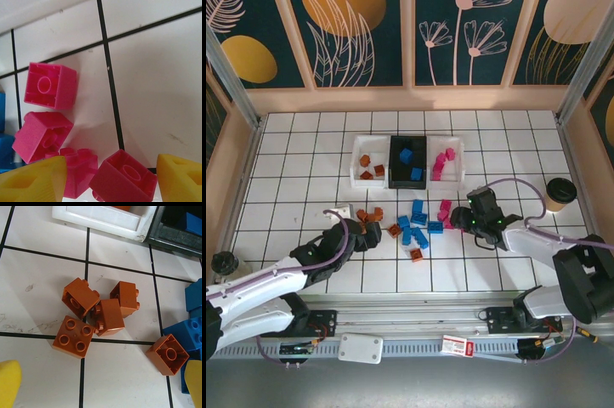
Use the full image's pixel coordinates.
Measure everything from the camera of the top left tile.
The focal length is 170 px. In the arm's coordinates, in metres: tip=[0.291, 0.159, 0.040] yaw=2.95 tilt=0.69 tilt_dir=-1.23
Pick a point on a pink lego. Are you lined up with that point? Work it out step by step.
Pink lego: at (124, 176)
Spot straight below the gripper: (116, 160)
Error right in the picture ≈ 0.007 m
Error up in the picture ≈ -0.007 m
Picture right, in the arm's axes = (cos(yaw), sin(yaw)) = (cos(2.95), sin(2.95)) = (-0.982, 0.190)
Picture up, in the arm's axes = (-sin(yaw), cos(yaw)) = (-0.190, -0.982)
Move = error right × picture right + error up × picture up = 0.007 × (-0.982, 0.190) + (-0.007) × (-0.190, -0.982) = (-0.006, 0.008) m
Goal = tip + move = (0.291, 0.159) + (-0.006, 0.008) = (0.285, 0.167) m
Distance to move = √((-0.006)² + 0.008²) = 0.010 m
Lined up (within 0.02 m)? 0.010 < 0.02, so yes
